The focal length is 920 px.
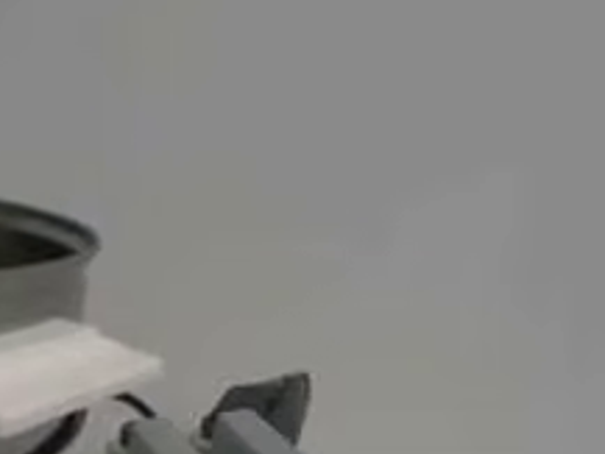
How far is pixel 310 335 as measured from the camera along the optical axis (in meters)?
0.62

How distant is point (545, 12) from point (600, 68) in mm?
49

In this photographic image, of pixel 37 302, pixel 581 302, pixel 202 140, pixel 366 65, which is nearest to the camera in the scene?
pixel 37 302

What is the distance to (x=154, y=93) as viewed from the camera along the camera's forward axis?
0.66 meters

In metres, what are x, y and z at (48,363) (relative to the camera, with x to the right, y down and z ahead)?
(-0.076, 0.041, 0.298)

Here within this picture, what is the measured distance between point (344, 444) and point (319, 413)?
0.03 meters

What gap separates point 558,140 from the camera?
1.769 ft

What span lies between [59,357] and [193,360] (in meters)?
0.36

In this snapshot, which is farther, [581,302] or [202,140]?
[202,140]

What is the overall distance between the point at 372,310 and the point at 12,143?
30.3 cm

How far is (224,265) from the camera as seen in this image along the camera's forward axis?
0.64 metres

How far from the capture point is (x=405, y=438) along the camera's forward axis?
59.4 cm

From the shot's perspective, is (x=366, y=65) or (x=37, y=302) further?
(x=366, y=65)

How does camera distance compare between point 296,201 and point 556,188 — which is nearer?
point 556,188

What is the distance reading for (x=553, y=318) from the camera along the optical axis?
21.56 inches

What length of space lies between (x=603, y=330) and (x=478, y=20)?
0.21 metres

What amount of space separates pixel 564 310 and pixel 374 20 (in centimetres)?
22.0

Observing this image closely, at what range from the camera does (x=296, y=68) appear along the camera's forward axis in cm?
61.0

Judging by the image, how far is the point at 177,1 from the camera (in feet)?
2.11

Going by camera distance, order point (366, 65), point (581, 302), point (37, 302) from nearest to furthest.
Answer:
point (37, 302), point (581, 302), point (366, 65)

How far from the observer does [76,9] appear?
679 millimetres

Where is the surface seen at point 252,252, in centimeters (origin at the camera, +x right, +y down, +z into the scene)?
(-3.1, 1.6, 63.2)

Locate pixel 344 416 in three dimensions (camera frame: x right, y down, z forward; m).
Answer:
(0.030, 0.124, 0.611)
